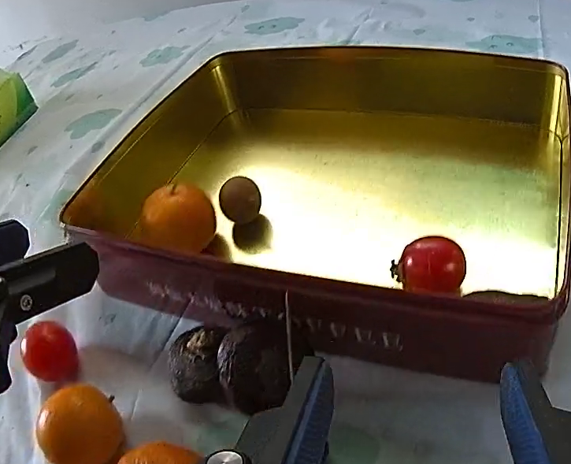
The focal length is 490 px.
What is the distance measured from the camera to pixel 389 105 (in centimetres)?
30.5

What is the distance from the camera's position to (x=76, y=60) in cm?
60.4

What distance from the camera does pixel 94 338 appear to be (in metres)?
0.24

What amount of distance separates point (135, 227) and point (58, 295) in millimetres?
135

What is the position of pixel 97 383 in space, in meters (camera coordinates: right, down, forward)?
(-0.096, 0.070, 0.217)

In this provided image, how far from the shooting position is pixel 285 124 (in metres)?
0.33

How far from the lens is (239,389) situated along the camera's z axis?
0.17 m

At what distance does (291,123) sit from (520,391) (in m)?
0.27

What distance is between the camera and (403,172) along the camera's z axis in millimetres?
264

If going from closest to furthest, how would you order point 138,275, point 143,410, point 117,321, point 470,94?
point 143,410, point 138,275, point 117,321, point 470,94

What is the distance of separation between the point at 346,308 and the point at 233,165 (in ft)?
0.56

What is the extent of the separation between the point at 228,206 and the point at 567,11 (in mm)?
379

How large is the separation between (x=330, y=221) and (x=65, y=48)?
24.92 inches

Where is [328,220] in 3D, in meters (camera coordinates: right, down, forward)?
(0.022, -0.006, 0.253)

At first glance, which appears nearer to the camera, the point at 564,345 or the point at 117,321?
the point at 564,345

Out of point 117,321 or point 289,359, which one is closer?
point 289,359

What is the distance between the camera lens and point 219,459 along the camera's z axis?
0.08 m

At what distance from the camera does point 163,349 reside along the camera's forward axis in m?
0.22

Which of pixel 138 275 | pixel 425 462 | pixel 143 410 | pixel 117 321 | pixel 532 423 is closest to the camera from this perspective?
pixel 532 423

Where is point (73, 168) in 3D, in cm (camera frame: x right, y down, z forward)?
(-17.6, -5.0, 36.9)

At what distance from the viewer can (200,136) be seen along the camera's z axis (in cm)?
33.5

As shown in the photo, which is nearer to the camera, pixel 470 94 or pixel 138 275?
pixel 138 275

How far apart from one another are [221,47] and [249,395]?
395mm
